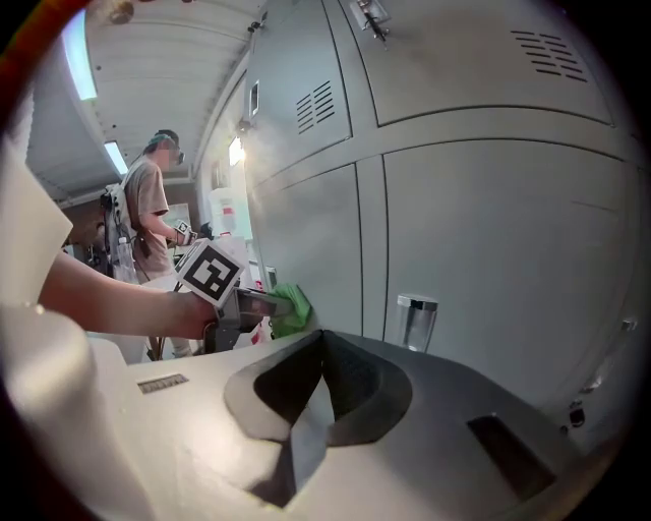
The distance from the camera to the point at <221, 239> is 130 centimeters.
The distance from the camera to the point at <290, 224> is 25 centimeters.
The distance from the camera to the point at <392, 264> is 15 centimeters.
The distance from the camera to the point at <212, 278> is 16 centimeters.
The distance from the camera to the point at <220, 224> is 131 centimeters.
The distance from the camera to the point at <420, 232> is 13 centimeters.
